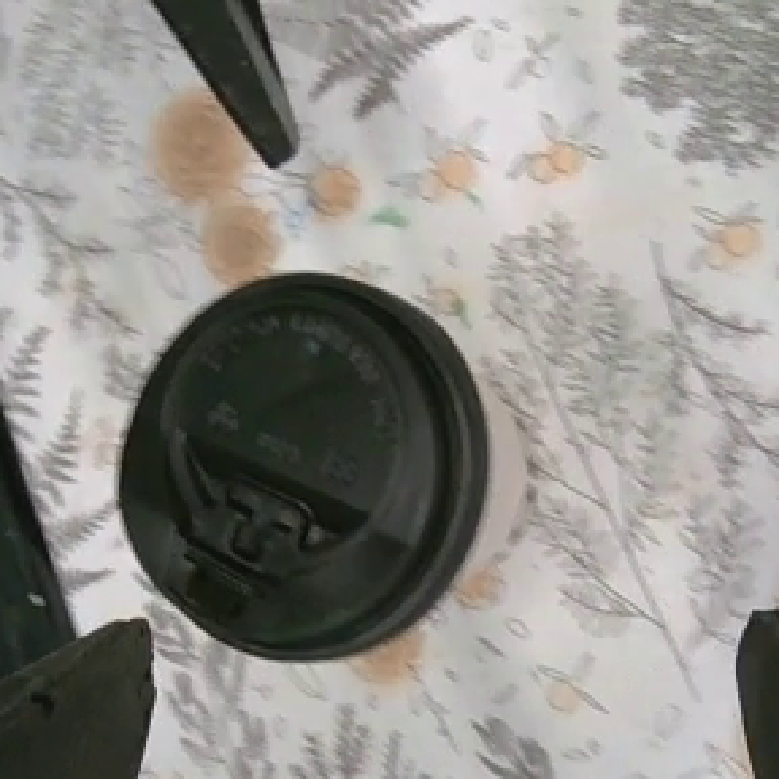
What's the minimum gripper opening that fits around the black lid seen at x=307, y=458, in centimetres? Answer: About 8.3 cm.
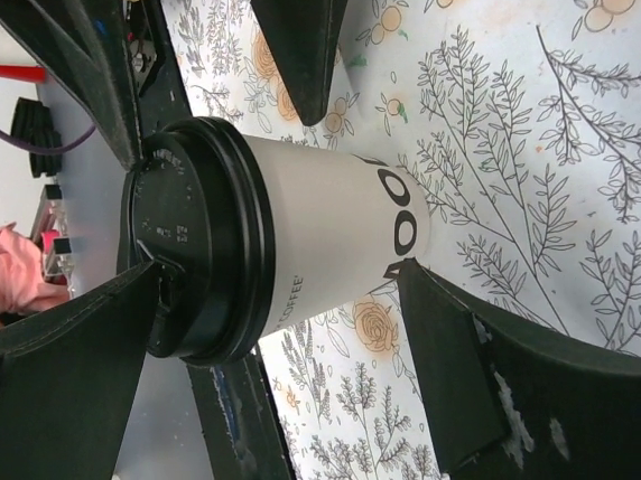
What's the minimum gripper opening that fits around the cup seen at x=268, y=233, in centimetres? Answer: About 7.6 cm.
